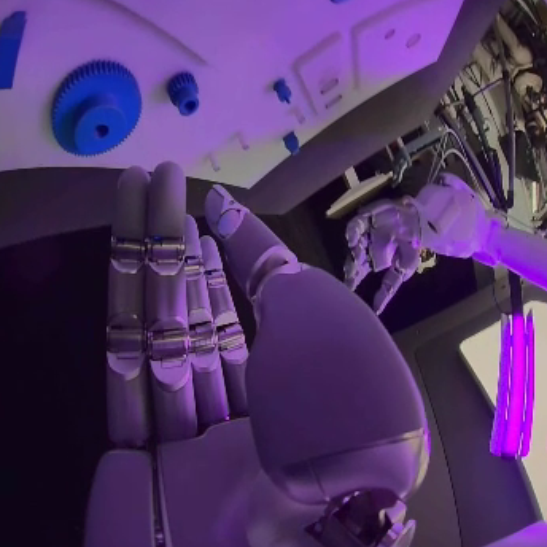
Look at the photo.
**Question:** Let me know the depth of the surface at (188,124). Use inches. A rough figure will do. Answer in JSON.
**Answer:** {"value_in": 7}

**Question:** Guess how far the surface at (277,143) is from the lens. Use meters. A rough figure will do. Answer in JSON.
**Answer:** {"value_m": 0.31}

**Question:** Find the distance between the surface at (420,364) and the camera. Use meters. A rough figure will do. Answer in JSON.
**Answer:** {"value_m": 1.91}

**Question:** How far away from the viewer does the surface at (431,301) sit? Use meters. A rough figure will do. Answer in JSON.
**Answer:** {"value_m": 2.40}

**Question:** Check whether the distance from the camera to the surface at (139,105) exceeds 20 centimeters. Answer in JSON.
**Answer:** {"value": false}

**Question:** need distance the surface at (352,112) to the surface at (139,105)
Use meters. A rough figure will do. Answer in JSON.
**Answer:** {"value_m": 0.33}

